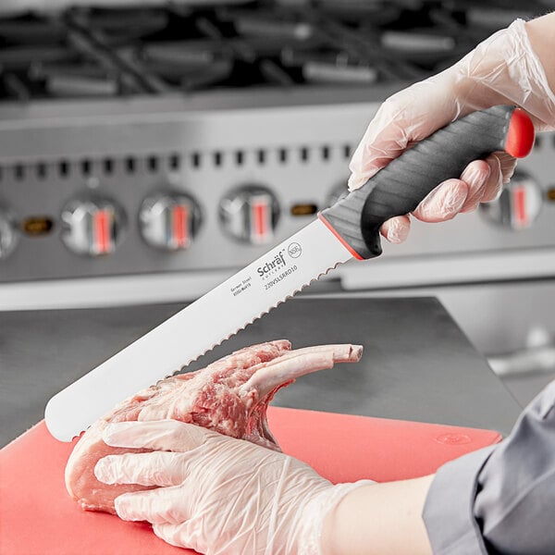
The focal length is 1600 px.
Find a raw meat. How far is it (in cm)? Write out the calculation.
Pixel: (204, 406)
Edge pixels: (66, 475), (357, 345)
Size in pixels = sqrt((357 - 66)^2 + (475 - 345)^2) = 319 px
Actual size ≈ 21.4 cm
Depth = focal length * actual size / size in pixels = 1600 * 21.4 / 319 = 107.3 cm
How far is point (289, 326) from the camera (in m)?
1.368
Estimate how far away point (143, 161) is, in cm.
153.9
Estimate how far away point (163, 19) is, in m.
1.761
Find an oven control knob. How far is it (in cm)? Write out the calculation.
Pixel: (92, 226)
Edge pixels: (62, 226), (124, 225)
Size in pixels = sqrt((124 - 62)^2 + (226 - 225)^2) = 62 px
Actual size ≈ 5.9 cm
Depth = focal length * actual size / size in pixels = 1600 * 5.9 / 62 = 152.3 cm
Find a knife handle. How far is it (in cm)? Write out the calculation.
Pixel: (425, 174)
Edge pixels: (333, 231), (522, 111)
Size in pixels = sqrt((522 - 333)^2 + (231 - 111)^2) = 224 px
Actual size ≈ 15.1 cm
Depth = focal length * actual size / size in pixels = 1600 * 15.1 / 224 = 107.9 cm
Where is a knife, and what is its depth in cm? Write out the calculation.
Pixel: (289, 265)
Edge pixels: (48, 427), (522, 113)
Size in pixels = sqrt((522 - 48)^2 + (427 - 113)^2) = 569 px
Actual size ≈ 38.6 cm
Depth = focal length * actual size / size in pixels = 1600 * 38.6 / 569 = 108.5 cm
